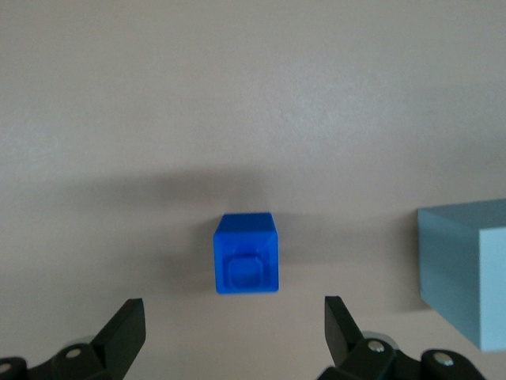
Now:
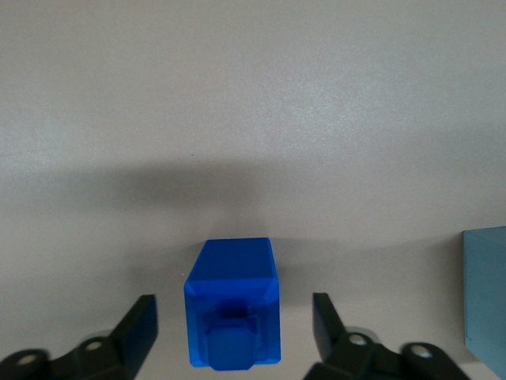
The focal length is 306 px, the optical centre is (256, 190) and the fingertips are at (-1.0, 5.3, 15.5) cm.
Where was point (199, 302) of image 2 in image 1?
[223, 248]
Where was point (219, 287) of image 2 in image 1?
[237, 237]
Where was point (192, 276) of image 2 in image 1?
[218, 231]
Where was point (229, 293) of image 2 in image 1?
[244, 241]
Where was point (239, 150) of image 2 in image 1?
[248, 147]
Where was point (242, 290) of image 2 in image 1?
[252, 238]
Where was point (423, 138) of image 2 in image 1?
[386, 138]
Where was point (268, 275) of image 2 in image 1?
[270, 230]
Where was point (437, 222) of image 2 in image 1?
[397, 201]
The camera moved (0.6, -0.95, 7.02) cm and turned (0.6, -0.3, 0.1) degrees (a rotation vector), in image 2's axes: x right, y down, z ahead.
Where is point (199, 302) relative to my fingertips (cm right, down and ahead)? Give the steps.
Match in image 1: (223, 248)
Lens distortion: small
With the camera's turn undone = (223, 248) rotated by (-0.6, 0.3, -0.1) degrees = (225, 251)
Disparity in y = 251 − 302 = -51 px
Pixels from centre = 251 − 190 = 61 px
Depth = (focal length × move down − pixels from centre × move ahead) / disparity = (306 × (-0.95) − 61 × 7.02) / (-51) = (-290.7 − 428.22) / (-51) = -718.92 / (-51) = 14.1 cm
Right of the camera = (x − centre x) × depth / focal length = (199 − 256) × 14.1 / 306 = -2.6 cm
Down from the camera = (y − centre y) × depth / focal length = (302 − 190) × 14.1 / 306 = 5.2 cm
Offset = (right, down, depth) − fingertips = (-2.6, 5.2, 14.1) − (-1.0, 5.3, 15.5) = (-1.6, -0.1, -1.4) cm
Between the fingers? yes
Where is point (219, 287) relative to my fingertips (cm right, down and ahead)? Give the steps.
Match in image 1: (237, 237)
Lens distortion: small
With the camera's turn undone = (237, 237) rotated by (-0.6, 0.3, -0.1) degrees = (239, 240)
Disparity in y = 240 − 287 = -47 px
Pixels from centre = 240 − 190 = 50 px
Depth = (focal length × move down − pixels from centre × move ahead) / disparity = (306 × (-0.95) − 50 × 7.02) / (-47) = (-290.7 − 351) / (-47) = -641.7 / (-47) = 13.7 cm
Right of the camera = (x − centre x) × depth / focal length = (219 − 256) × 13.7 / 306 = -1.7 cm
Down from the camera = (y − centre y) × depth / focal length = (287 − 190) × 13.7 / 306 = 4.3 cm
Offset = (right, down, depth) − fingertips = (-1.7, 4.3, 13.7) − (-1.0, 5.3, 15.5) = (-0.7, -1.0, -1.8) cm
Between the fingers? maybe
